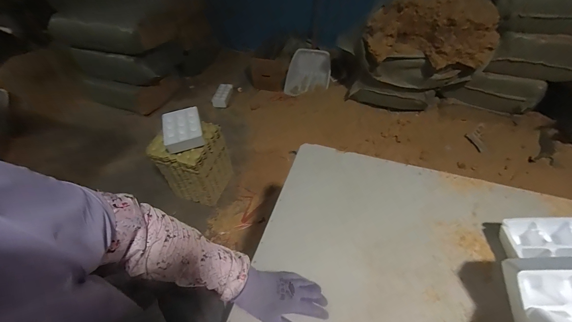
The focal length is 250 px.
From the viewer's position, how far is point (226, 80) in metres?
2.521

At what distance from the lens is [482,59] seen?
1.523 meters

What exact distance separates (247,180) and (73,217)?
1478 millimetres

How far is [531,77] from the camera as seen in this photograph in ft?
5.272

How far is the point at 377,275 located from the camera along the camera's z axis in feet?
1.979

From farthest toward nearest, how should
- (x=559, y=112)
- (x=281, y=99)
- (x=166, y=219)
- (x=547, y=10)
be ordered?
(x=281, y=99) > (x=559, y=112) > (x=547, y=10) > (x=166, y=219)

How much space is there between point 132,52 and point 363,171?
2.045 meters

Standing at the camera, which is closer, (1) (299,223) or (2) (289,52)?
(1) (299,223)

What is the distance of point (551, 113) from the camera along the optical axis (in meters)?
1.642

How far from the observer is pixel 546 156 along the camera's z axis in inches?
60.02

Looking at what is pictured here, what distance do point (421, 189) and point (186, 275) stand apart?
2.192 feet

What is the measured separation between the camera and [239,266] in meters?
0.418

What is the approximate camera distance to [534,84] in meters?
1.622

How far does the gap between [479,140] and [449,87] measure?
0.427m

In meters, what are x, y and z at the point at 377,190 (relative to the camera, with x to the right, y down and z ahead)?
(0.272, 0.088, 0.747)

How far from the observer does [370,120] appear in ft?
6.987

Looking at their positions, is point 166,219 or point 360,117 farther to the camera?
point 360,117

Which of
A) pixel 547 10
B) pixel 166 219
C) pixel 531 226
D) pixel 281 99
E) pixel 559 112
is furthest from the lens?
pixel 281 99

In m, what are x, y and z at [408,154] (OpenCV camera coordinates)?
(0.882, -0.047, 1.806)

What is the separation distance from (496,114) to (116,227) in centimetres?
232.9

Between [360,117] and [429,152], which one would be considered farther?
[360,117]

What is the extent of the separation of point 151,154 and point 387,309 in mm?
1240

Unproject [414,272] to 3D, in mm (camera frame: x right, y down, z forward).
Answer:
(303, 265, 594)
